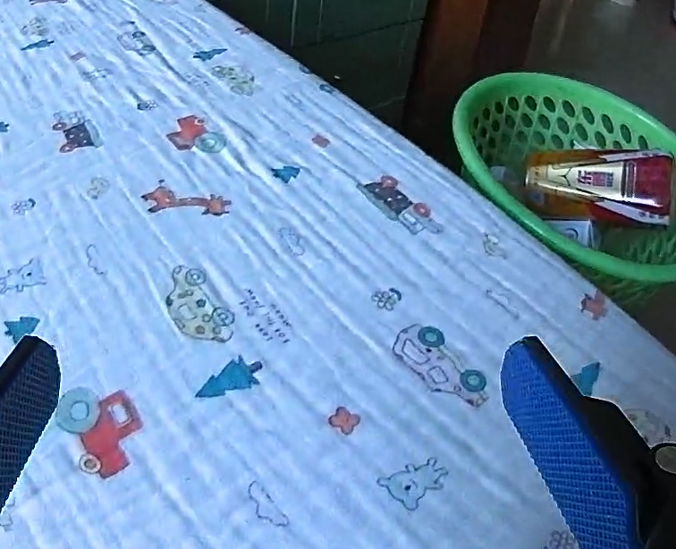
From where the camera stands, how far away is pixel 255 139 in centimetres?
35.6

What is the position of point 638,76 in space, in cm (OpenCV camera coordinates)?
(155.1, -92.4, 236.3)

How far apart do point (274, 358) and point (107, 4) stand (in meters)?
0.439

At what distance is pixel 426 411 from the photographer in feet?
0.793

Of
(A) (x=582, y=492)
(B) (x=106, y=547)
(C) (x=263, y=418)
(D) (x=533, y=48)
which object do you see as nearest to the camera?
(A) (x=582, y=492)

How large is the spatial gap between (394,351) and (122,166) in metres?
0.200

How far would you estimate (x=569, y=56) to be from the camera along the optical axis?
2.354m

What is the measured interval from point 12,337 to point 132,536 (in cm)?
11.4

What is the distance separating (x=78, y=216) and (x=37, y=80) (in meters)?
0.177

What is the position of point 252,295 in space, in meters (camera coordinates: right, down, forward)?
(-0.042, 0.011, 0.273)

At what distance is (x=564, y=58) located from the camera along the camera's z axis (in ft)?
7.652

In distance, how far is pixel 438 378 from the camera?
0.254 m

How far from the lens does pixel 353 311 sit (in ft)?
0.898

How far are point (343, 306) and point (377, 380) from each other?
0.044 metres

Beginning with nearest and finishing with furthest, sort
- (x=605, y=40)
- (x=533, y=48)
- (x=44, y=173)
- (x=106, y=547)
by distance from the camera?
(x=106, y=547)
(x=44, y=173)
(x=533, y=48)
(x=605, y=40)

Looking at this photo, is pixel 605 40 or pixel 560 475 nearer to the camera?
pixel 560 475

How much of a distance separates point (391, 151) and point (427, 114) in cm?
106.8

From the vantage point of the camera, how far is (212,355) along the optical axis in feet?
0.809

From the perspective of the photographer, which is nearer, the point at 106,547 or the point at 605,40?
the point at 106,547

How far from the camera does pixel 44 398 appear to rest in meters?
0.101

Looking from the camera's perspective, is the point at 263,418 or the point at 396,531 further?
the point at 263,418

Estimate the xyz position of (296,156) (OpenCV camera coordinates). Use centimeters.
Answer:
(-2.7, -7.6, 35.0)

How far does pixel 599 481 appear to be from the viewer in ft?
0.252
